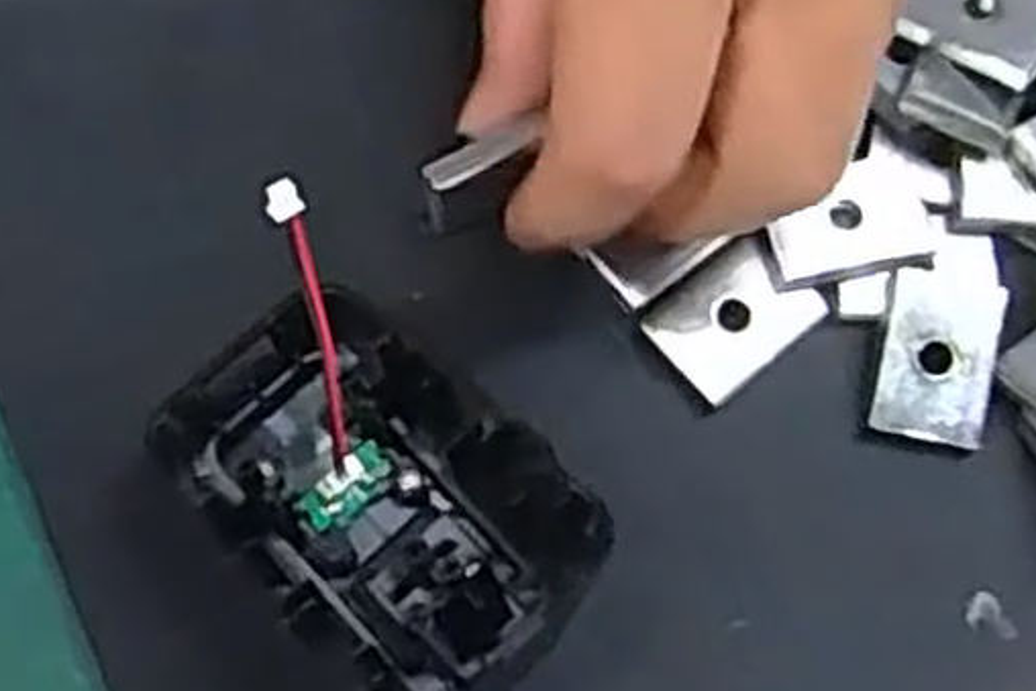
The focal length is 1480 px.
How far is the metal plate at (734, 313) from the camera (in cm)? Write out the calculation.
Opposite edges: (697, 398), (820, 293)
Physical size ≈ 2.8 cm
Size in pixels = sqrt((820 - 697)^2 + (398 - 293)^2) = 162 px
Depth = focal length * physical size / size in pixels = 1480 * 2.8 / 162 = 25.6 cm
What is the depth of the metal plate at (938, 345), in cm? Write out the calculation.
Opposite edges: (959, 236), (922, 445)
Physical size ≈ 3.6 cm
Size in pixels = sqrt((959 - 922)^2 + (445 - 236)^2) = 212 px
Depth = focal length * physical size / size in pixels = 1480 * 3.6 / 212 = 25.1 cm
